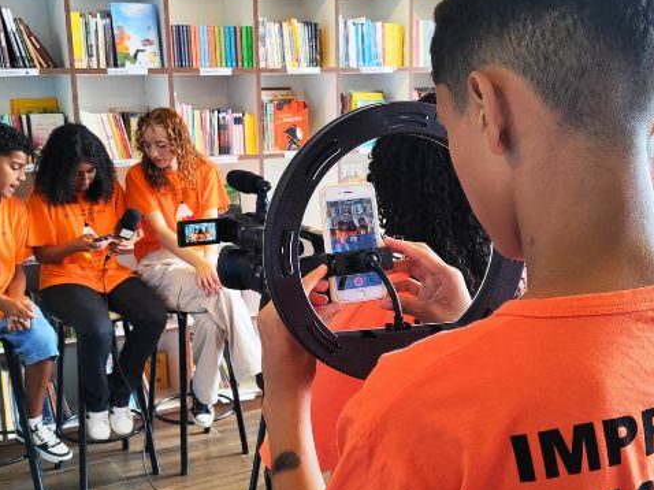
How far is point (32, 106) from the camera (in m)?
3.292
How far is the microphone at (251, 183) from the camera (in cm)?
113.7
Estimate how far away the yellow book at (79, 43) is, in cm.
311.7
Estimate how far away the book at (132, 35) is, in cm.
322.5
